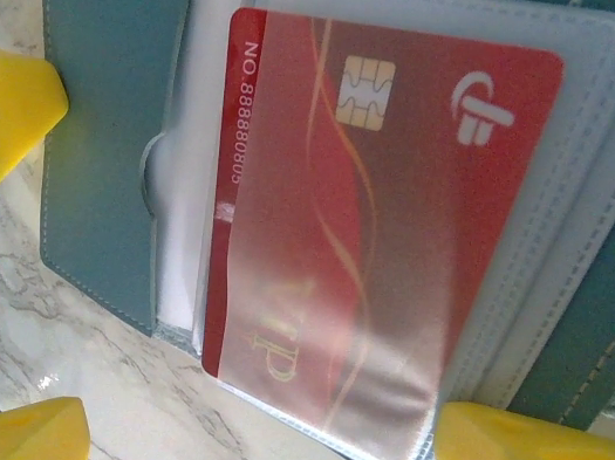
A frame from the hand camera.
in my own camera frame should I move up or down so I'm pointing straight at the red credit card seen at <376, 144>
Up

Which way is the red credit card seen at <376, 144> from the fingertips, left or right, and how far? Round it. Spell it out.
Right two centimetres

